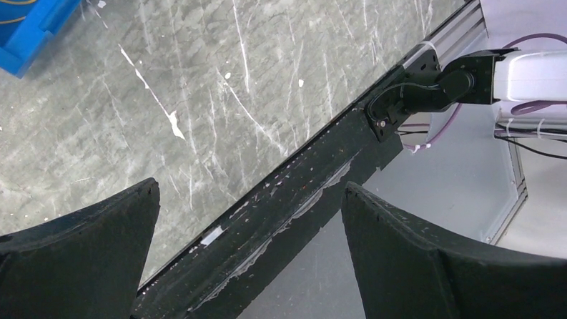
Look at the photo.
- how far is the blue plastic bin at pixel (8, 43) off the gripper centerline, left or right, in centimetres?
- left 17.6 cm
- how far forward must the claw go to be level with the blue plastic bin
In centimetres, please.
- roughly 11.2 cm
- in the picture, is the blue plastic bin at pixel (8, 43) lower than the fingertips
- no
